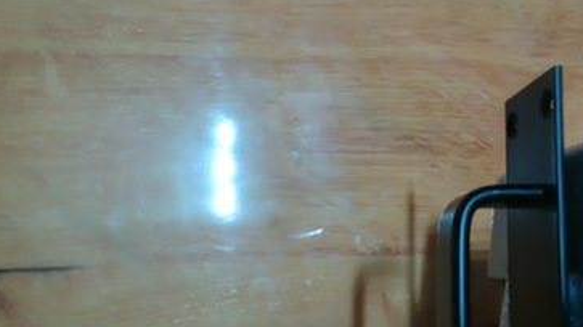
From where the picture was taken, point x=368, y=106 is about 15 inches away.
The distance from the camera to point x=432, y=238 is 15 inches.
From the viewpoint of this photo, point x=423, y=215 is 15 inches away.
